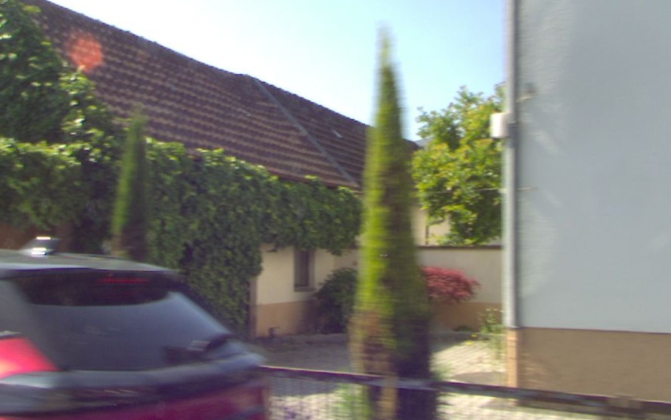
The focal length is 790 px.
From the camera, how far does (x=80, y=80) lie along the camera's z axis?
10.1m

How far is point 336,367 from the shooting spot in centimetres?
1081

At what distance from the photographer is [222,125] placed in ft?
45.7

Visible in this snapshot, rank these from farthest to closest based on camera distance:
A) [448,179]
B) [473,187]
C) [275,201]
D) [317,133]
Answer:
[317,133], [448,179], [473,187], [275,201]

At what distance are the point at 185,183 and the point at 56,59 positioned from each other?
2379 mm

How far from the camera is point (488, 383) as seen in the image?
30.0 feet

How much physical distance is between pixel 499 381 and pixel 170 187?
4.72m

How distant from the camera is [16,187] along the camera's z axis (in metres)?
8.13

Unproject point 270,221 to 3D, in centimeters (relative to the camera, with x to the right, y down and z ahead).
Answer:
(-108, 19, 1288)

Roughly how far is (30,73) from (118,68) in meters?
2.21

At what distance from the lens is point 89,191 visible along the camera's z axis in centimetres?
932

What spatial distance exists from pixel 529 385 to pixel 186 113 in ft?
24.2

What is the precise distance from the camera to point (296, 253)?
1638cm

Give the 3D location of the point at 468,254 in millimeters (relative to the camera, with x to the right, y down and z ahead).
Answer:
(2620, 857, 16235)

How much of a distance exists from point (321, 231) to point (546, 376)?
294 inches

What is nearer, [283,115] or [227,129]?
[227,129]

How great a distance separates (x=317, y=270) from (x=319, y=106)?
21.4ft

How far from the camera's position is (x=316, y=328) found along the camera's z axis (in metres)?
15.3

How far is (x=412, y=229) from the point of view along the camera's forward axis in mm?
4074

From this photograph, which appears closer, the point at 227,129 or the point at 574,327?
the point at 574,327

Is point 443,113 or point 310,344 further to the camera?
point 443,113

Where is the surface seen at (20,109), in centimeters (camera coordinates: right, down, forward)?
(-420, -130, 1014)

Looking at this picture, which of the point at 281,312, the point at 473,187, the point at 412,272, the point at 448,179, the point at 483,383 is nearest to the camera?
the point at 412,272
